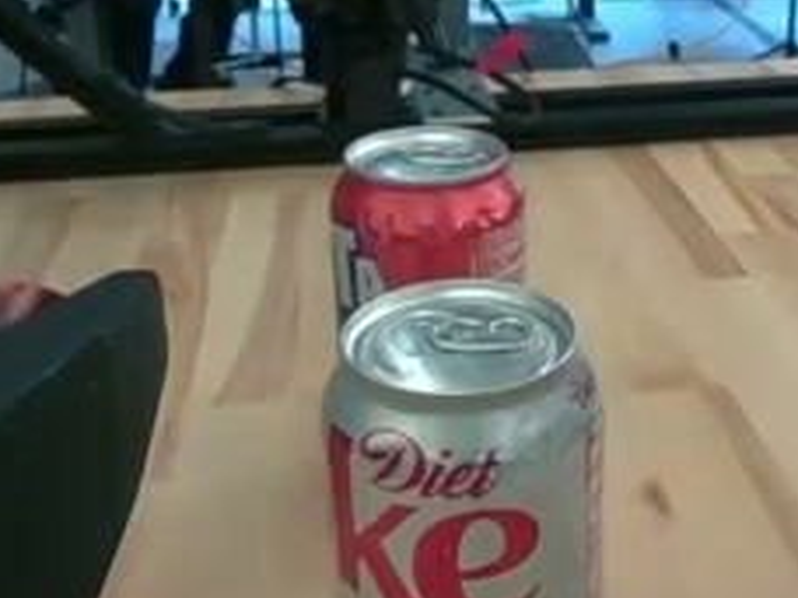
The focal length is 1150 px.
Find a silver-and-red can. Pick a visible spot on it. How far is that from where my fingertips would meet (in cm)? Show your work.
Where the fingertips would meet: pixel (602, 335), depth ≈ 10.9 cm
Silver-and-red can: pixel (463, 389), depth ≈ 23.5 cm
Ahead = object depth - fingertip depth = 23.5 - 10.9 = 12.6 cm
Right of the fingertips ≈ -1.6 cm
Down from the fingertips ≈ 3.3 cm
Distance = sqrt(ahead^2 + right^2 + down^2) = sqrt(12.6^2 + (-1.6)^2 + 3.3^2) = 13.1 cm
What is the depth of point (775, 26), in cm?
334.6
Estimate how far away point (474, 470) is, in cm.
23.1
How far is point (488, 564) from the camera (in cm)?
23.7
